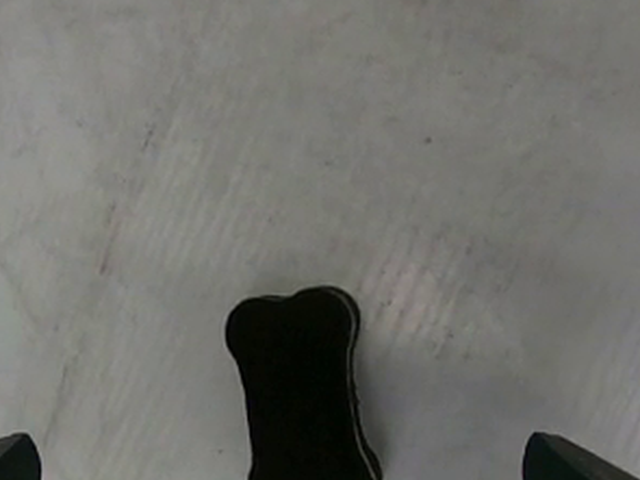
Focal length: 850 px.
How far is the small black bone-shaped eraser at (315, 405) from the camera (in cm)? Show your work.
Actual size ~ 3.4 cm
Opposite edges: (247, 415), (357, 400)
Apparent size = sqrt((357 - 247)**2 + (415 - 400)**2) = 111 px
Depth = focal length * actual size / apparent size = 850 * 3.4 / 111 = 26.0 cm
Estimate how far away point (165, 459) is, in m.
0.287
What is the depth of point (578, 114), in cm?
25.2
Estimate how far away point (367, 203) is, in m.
0.267
